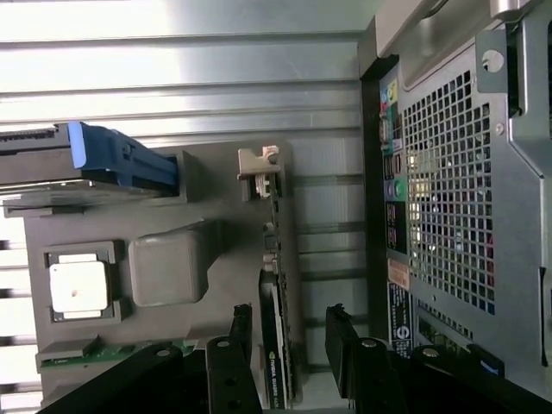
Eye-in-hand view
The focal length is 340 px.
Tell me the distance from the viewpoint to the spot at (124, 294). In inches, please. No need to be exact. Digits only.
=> 11
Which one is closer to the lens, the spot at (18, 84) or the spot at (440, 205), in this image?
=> spot at (440, 205)
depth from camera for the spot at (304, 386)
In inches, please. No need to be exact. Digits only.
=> 11
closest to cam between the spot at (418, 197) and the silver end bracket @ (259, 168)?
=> silver end bracket @ (259, 168)
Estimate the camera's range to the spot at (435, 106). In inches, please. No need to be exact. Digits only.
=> 7
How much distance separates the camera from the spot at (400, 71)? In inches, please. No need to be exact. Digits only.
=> 9
